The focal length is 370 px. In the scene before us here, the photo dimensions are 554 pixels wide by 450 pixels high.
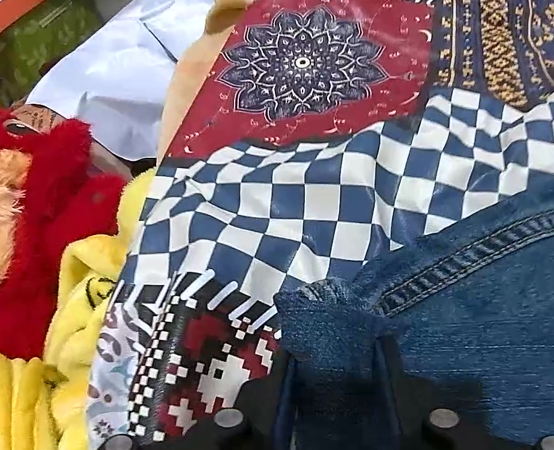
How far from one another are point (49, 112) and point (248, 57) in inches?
10.27

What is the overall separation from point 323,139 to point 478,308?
0.109 m

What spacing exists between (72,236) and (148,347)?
0.648 feet

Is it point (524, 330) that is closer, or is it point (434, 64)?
point (524, 330)

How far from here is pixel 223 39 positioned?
0.299 m

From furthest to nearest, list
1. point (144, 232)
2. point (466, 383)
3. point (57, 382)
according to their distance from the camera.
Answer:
point (57, 382) → point (144, 232) → point (466, 383)

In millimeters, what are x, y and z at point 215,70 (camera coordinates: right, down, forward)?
(-49, -117, 261)

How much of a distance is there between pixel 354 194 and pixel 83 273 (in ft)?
0.710

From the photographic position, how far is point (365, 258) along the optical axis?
138 mm

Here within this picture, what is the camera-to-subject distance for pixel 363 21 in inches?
10.38

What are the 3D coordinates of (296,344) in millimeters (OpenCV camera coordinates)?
(6, 37, 111)

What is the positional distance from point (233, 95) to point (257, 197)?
0.120 meters

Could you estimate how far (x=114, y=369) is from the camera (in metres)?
0.132

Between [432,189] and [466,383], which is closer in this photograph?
[466,383]

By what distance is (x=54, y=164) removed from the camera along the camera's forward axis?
29.1 centimetres

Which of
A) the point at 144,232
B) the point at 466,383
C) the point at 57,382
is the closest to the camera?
the point at 466,383

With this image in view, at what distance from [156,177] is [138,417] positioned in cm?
14.7

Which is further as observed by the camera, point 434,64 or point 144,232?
point 434,64

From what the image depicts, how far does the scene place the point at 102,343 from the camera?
13.9 centimetres

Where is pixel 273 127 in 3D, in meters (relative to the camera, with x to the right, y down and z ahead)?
(-0.003, -0.060, 0.223)

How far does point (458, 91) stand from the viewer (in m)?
0.177

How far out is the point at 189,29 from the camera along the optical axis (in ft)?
1.651

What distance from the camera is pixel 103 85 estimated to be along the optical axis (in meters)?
0.420
